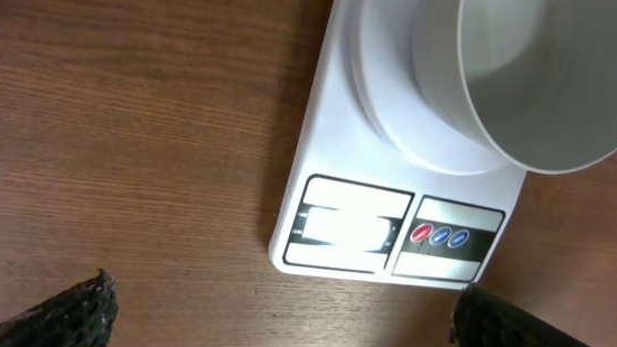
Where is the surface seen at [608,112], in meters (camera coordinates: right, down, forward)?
(0.142, -0.029, 0.177)

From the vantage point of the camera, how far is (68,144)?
17.0 centimetres

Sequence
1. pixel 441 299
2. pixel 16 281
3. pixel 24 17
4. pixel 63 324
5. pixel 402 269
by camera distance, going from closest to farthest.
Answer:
pixel 63 324 < pixel 24 17 < pixel 16 281 < pixel 402 269 < pixel 441 299

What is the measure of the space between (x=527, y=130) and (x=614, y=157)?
171 millimetres

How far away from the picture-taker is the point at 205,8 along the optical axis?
0.178m

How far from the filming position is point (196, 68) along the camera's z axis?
0.183 m

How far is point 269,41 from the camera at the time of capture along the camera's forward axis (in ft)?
0.630

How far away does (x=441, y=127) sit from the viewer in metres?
0.190

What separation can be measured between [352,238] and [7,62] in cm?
19.2

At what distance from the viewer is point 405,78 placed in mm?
178

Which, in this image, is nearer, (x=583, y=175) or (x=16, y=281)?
(x=16, y=281)

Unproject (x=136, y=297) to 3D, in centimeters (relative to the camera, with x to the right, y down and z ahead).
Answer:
(-9.6, 6.9, 19.7)

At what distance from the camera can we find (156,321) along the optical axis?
0.667 ft

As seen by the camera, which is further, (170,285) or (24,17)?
(170,285)

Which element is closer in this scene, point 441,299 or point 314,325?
point 314,325

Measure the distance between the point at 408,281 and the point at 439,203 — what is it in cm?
5.6

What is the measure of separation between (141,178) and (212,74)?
0.065m

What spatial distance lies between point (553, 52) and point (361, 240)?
145 millimetres

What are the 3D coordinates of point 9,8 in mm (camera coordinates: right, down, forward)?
(-131, -72, 152)

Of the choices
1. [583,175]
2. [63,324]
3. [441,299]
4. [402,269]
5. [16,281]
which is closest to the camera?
[63,324]

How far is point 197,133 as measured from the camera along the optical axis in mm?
189

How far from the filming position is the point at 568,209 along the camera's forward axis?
0.966 feet

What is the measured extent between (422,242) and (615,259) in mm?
222
